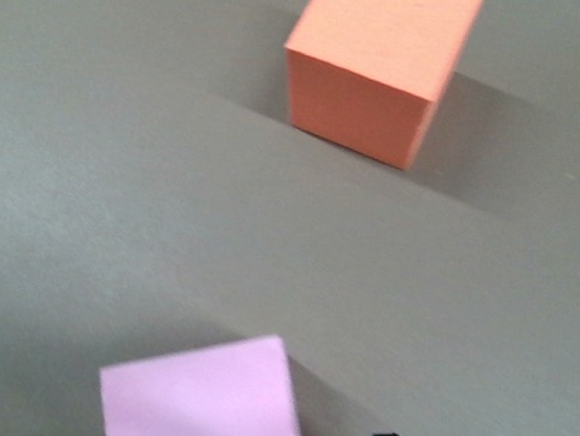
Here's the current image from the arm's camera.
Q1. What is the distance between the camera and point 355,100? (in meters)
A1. 0.228 meters

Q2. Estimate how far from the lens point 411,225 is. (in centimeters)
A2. 25.4 centimeters

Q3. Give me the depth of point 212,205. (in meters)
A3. 0.261 meters

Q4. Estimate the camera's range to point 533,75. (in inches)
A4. 10.9 inches

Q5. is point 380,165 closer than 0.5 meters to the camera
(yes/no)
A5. yes

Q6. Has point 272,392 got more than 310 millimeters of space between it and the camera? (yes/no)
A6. no

